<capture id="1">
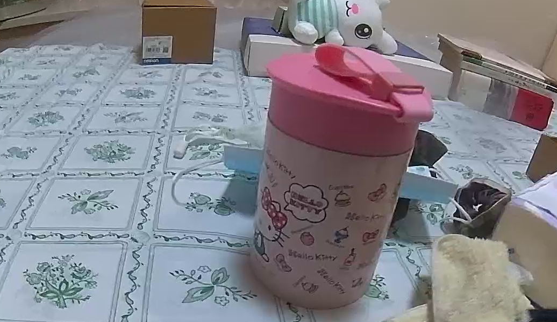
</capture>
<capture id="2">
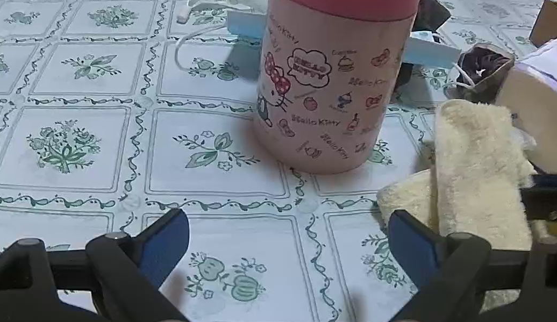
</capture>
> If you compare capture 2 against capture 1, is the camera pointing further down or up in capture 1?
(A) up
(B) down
(A)
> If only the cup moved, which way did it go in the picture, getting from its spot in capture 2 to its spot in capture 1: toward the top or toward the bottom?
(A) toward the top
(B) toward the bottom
(B)
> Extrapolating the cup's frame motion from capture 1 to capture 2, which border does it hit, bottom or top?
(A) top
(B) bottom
(A)
